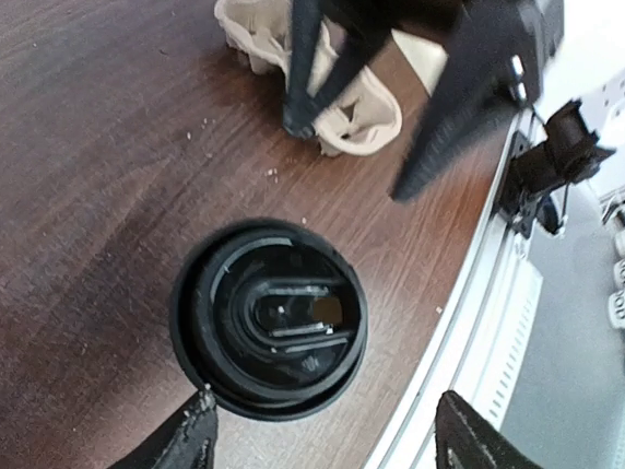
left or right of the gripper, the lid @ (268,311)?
The lid @ (268,311)? left.
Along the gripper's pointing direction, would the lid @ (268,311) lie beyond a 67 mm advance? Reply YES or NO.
NO
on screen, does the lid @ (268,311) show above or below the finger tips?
In the picture, the lid @ (268,311) is above the finger tips.
